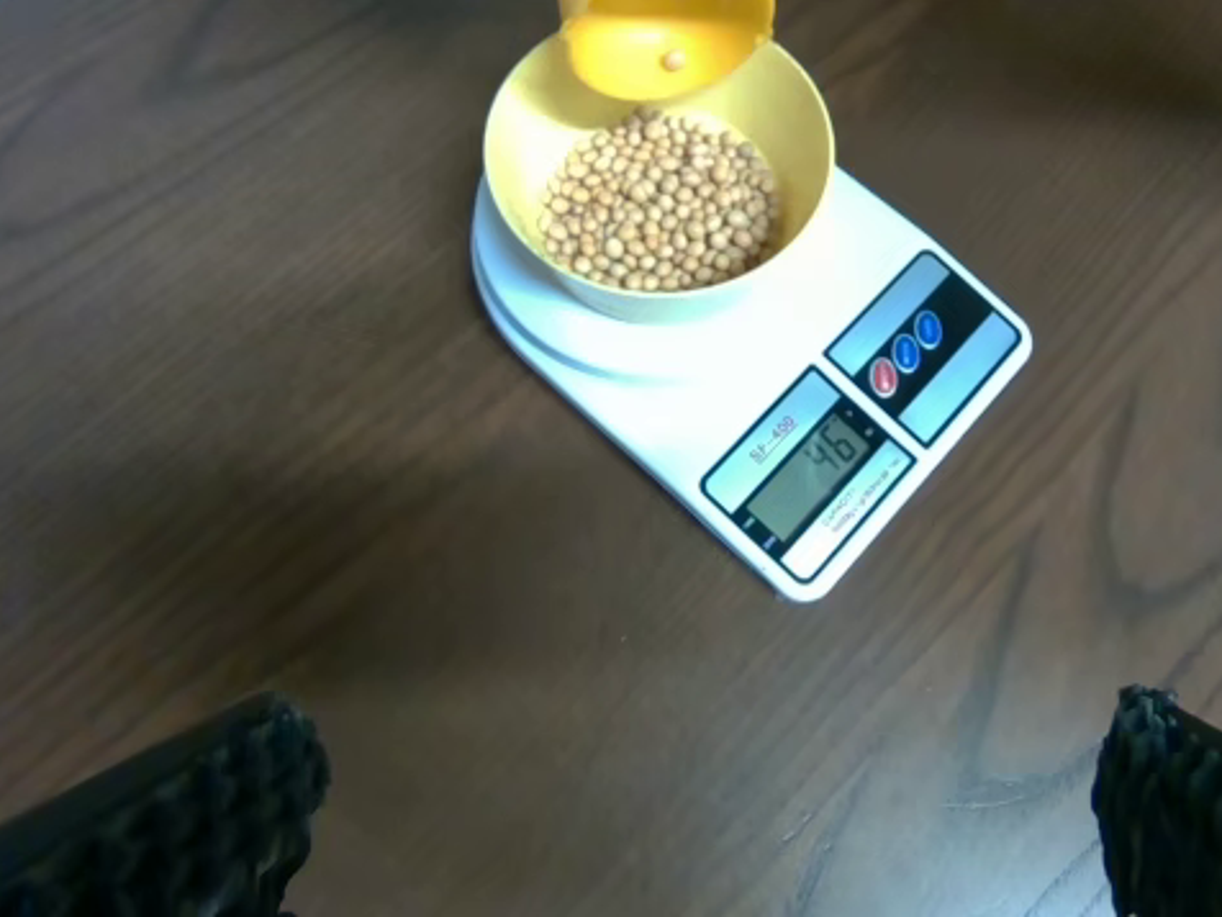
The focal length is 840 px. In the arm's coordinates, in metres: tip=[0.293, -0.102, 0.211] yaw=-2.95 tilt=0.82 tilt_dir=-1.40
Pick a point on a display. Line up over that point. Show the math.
Display: pixel (827, 455)
Spot straight below the gripper: (699, 763)
Error right in the image ≈ 0.047 m
Error up in the image ≈ 0.110 m
Image right, in the arm's axes = (cos(yaw), sin(yaw)) = (cos(-2.95), sin(-2.95)) = (-0.982, -0.190)
Image up, in the arm's axes = (-sin(yaw), cos(yaw)) = (0.190, -0.982)
Move = error right × image right + error up × image up = 0.047 × (-0.982, -0.190) + 0.110 × (0.190, -0.982) = (-0.025, -0.117) m
New position = tip + move = (0.293, -0.102) + (-0.025, -0.117) = (0.268, -0.219) m
Distance to move = √((-0.025)² + (-0.117)²) = 0.120 m
Lined up before the move (within 0.02 m)? 0.120 ≥ 0.02, so no
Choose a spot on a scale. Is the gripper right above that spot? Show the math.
Scale: pixel (794, 404)
Spot straight below the gripper: (699, 763)
Error right in the image ≈ 0.034 m
Error up in the image ≈ 0.130 m
Image right, in the arm's axes = (cos(yaw), sin(yaw)) = (cos(-2.95), sin(-2.95)) = (-0.982, -0.190)
Image up, in the arm's axes = (-sin(yaw), cos(yaw)) = (0.190, -0.982)
Move = error right × image right + error up × image up = 0.034 × (-0.982, -0.190) + 0.130 × (0.190, -0.982) = (-0.009, -0.134) m
New position = tip + move = (0.293, -0.102) + (-0.009, -0.134) = (0.284, -0.236) m
Distance to move = √((-0.009)² + (-0.134)²) = 0.134 m
Lined up (within 0.02 m)? 0.134 ≥ 0.02, so no
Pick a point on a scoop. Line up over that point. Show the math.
Scoop: pixel (655, 42)
Spot straight below the gripper: (699, 763)
Error right in the image ≈ -0.018 m
Error up in the image ≈ 0.214 m
Image right, in the arm's axes = (cos(yaw), sin(yaw)) = (cos(-2.95), sin(-2.95)) = (-0.982, -0.190)
Image up, in the arm's axes = (-sin(yaw), cos(yaw)) = (0.190, -0.982)
Move = error right × image right + error up × image up = -0.018 × (-0.982, -0.190) + 0.214 × (0.190, -0.982) = (0.058, -0.207) m
New position = tip + move = (0.293, -0.102) + (0.058, -0.207) = (0.351, -0.309) m
Distance to move = √(0.058² + (-0.207)²) = 0.215 m
Lined up before the move (within 0.02 m)? 0.215 ≥ 0.02, so no
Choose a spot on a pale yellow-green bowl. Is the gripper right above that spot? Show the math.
Pale yellow-green bowl: pixel (548, 111)
Spot straight below the gripper: (699, 763)
Error right in the image ≈ -0.060 m
Error up in the image ≈ 0.226 m
Image right, in the arm's axes = (cos(yaw), sin(yaw)) = (cos(-2.95), sin(-2.95)) = (-0.982, -0.190)
Image up, in the arm's axes = (-sin(yaw), cos(yaw)) = (0.190, -0.982)
Move = error right × image right + error up × image up = -0.060 × (-0.982, -0.190) + 0.226 × (0.190, -0.982) = (0.102, -0.211) m
New position = tip + move = (0.293, -0.102) + (0.102, -0.211) = (0.395, -0.313) m
Distance to move = √(0.102² + (-0.211)²) = 0.234 m
Lined up (within 0.02 m)? 0.234 ≥ 0.02, so no
